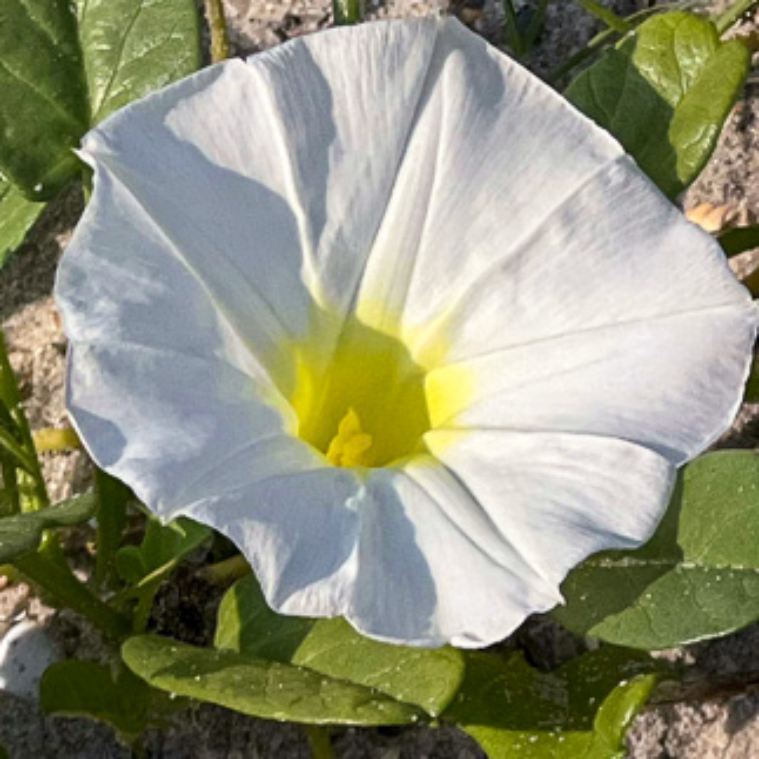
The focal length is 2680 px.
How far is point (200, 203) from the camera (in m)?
0.190
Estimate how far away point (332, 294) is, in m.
0.196
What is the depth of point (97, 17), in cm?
21.3
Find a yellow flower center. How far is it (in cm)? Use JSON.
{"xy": [370, 391], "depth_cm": 20.3}
